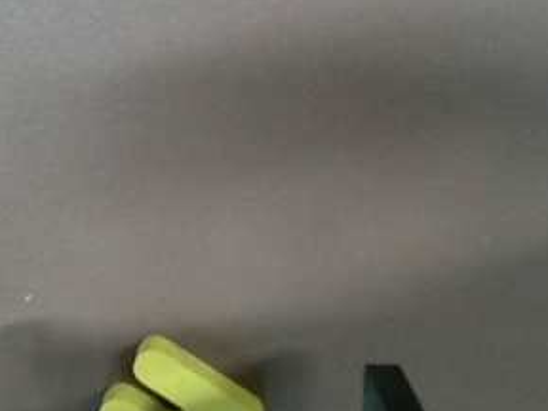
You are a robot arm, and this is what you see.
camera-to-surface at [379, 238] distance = 17 cm
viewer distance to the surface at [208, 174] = 16 cm
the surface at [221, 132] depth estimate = 16 cm
